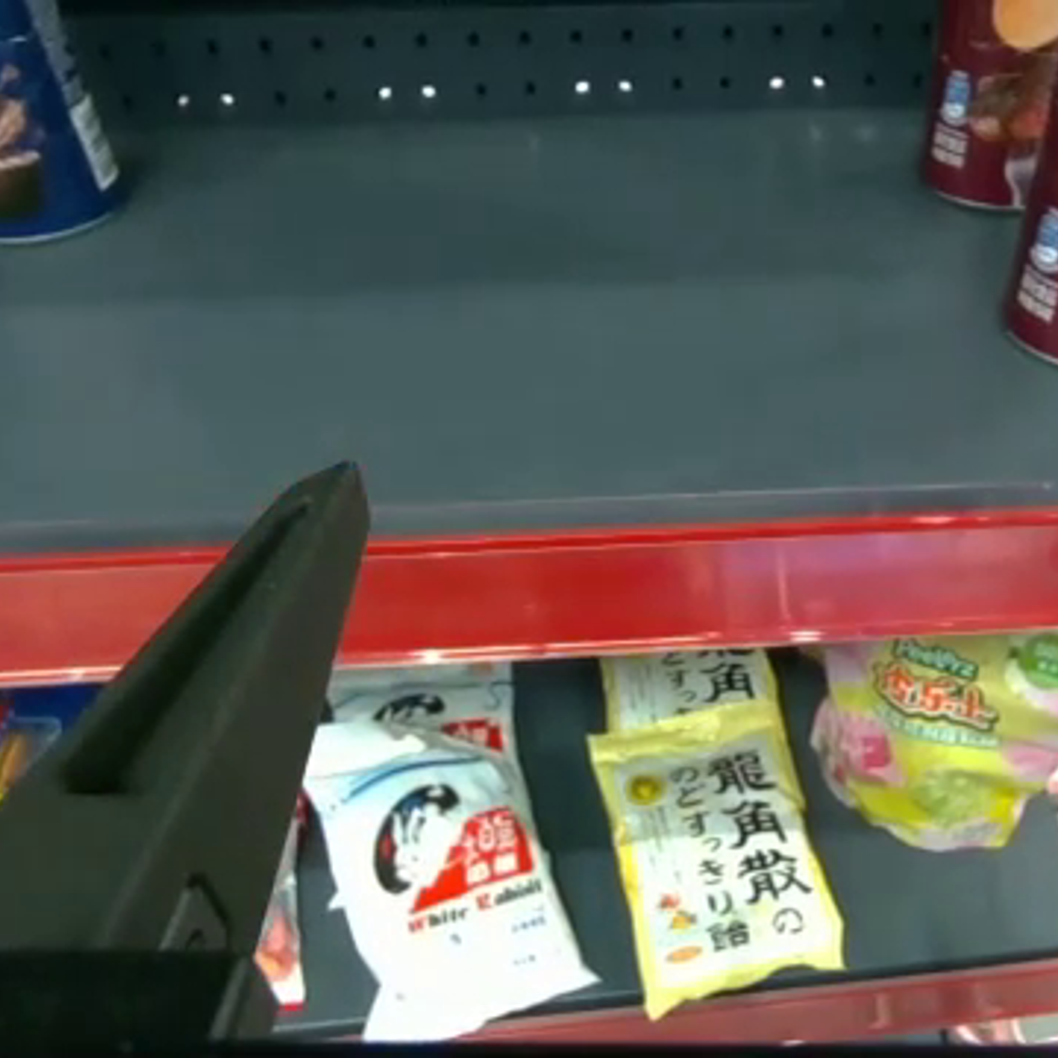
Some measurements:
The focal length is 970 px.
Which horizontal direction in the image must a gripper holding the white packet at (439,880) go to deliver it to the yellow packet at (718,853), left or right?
Right
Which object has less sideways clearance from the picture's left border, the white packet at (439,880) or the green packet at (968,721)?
The white packet
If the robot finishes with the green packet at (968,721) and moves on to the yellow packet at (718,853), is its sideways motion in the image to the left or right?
Left
